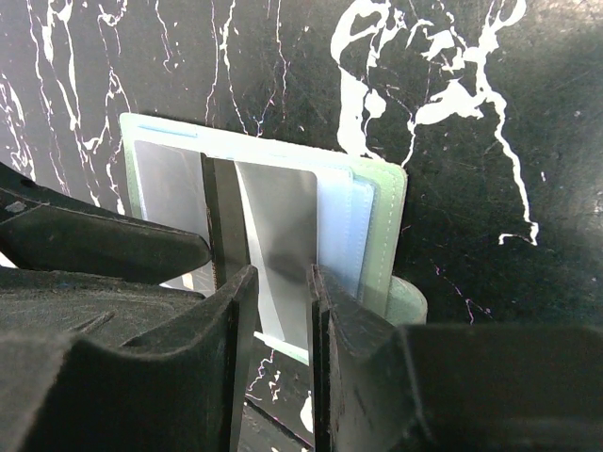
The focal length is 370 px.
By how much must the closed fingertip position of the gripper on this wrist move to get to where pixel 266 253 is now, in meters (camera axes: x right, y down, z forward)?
(-0.008, -0.006, 0.014)

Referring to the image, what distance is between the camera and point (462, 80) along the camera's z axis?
0.340 ft

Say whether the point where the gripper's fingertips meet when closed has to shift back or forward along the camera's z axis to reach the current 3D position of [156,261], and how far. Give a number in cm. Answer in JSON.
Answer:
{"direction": "forward", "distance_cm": 2.2}

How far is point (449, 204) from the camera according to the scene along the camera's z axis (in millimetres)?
117

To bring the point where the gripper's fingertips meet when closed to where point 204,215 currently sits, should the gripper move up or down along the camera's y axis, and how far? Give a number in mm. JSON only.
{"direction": "up", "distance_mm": 24}

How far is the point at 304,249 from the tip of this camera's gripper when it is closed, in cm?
1.3

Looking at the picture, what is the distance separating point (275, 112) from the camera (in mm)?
145

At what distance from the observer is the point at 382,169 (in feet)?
0.404

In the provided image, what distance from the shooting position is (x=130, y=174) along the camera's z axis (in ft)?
0.685

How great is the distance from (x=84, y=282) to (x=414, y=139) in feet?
0.389

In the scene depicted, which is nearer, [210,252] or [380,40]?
[380,40]

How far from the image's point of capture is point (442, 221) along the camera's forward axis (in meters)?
0.120

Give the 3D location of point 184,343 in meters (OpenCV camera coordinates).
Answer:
(-0.022, 0.022, 0.070)

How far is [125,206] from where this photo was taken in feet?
0.787

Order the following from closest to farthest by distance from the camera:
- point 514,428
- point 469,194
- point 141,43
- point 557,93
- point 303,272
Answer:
point 514,428
point 557,93
point 469,194
point 303,272
point 141,43

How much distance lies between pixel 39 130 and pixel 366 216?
280mm

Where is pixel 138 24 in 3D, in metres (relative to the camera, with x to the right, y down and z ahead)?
(-0.078, -0.098, 0.174)

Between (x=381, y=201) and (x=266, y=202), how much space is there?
0.164 feet

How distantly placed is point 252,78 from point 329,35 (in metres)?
0.038

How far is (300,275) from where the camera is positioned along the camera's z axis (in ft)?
0.513

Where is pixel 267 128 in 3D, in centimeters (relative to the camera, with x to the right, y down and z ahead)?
(-1.4, -4.1, 15.0)

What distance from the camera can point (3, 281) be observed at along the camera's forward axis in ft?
0.366

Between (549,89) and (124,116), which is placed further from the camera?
(124,116)

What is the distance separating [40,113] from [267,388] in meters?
0.254

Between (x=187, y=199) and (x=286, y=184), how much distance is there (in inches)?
2.45

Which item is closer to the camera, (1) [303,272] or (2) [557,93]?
(2) [557,93]

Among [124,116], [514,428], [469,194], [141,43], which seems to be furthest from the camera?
[124,116]
